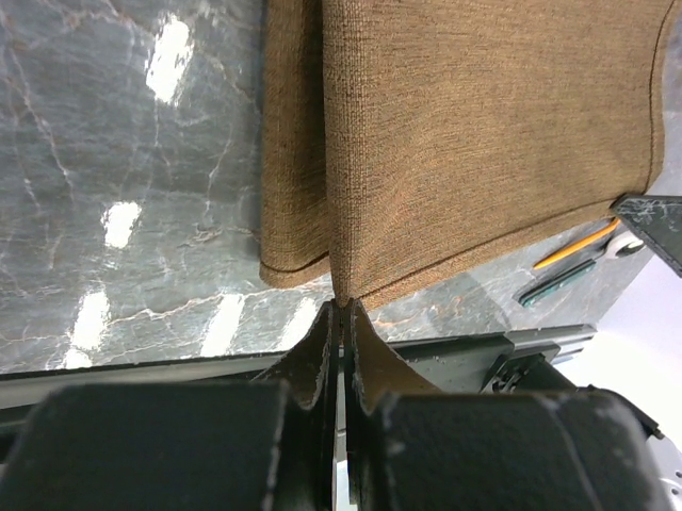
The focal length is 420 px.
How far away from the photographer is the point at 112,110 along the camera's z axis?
0.383 ft

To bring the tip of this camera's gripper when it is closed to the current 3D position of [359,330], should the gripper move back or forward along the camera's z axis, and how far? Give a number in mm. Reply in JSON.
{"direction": "back", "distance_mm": 38}

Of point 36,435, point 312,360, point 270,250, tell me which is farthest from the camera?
point 270,250

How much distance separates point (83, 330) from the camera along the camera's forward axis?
0.497 ft

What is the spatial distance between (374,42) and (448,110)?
54 millimetres

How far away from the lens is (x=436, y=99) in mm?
156

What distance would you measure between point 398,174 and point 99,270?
11.0cm

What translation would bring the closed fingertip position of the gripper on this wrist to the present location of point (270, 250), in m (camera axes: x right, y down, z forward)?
(-0.027, -0.021, 0.009)

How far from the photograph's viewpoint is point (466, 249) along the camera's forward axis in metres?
0.208

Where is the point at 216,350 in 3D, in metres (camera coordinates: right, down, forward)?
(-0.062, 0.045, 0.199)

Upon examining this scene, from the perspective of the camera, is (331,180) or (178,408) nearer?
(178,408)

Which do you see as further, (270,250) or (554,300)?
(554,300)

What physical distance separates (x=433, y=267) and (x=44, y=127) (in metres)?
0.155

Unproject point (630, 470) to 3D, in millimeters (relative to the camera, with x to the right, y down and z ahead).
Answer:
(20, 15, 30)

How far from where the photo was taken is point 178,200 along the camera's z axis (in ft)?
0.473

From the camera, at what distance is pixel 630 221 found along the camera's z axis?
0.256m

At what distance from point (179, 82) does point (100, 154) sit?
3.1 centimetres

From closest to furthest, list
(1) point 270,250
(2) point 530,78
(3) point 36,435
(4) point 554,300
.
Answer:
(3) point 36,435 → (1) point 270,250 → (2) point 530,78 → (4) point 554,300

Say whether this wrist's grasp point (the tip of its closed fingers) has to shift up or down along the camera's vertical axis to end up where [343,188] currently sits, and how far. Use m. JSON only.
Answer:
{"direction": "up", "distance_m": 0.041}

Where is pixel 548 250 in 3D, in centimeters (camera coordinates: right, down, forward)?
(18.3, -0.6, 37.8)

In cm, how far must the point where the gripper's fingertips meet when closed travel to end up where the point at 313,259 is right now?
2.6

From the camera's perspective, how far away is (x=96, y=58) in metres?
0.108

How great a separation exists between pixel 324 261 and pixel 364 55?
7.9 cm

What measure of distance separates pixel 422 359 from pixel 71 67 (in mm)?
310

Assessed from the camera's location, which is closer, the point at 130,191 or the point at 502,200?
the point at 130,191

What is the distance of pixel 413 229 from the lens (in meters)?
0.179

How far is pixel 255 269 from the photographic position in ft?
0.600
